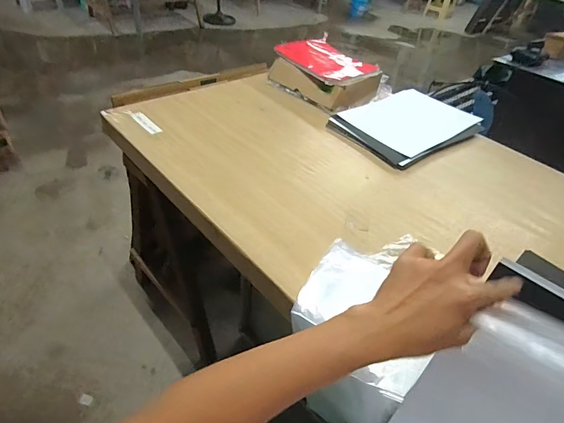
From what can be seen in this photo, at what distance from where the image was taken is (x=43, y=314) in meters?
1.683

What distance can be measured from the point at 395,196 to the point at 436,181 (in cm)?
13.7

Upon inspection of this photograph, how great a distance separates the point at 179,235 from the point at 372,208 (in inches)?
29.16

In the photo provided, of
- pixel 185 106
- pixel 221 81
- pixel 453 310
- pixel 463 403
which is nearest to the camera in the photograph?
pixel 453 310

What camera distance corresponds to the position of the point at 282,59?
4.035 feet

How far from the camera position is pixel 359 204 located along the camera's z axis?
0.801 metres

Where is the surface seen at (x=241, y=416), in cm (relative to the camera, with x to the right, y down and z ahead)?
(-3.4, 17.2, 31.1)

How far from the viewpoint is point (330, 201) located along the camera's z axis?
808 mm

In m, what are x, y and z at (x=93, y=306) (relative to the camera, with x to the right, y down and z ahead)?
(-0.854, 0.432, 1.679)

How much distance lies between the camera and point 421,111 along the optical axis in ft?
3.911

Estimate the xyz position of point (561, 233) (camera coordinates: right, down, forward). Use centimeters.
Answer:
(61.6, 4.8, 81.6)

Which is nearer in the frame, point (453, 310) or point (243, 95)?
point (453, 310)

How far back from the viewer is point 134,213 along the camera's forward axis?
1327 millimetres

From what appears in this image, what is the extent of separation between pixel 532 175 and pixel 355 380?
0.806m

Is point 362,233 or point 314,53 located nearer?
point 362,233

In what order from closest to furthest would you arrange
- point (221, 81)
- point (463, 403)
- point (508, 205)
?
point (463, 403)
point (508, 205)
point (221, 81)

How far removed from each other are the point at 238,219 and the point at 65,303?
4.524 feet

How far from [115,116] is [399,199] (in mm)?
787

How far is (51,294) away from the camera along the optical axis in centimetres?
173.8

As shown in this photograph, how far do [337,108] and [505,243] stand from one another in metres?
0.614

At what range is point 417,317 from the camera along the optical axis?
11.90 inches

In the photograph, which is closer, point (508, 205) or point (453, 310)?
point (453, 310)

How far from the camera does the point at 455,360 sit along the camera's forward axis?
1.330 ft
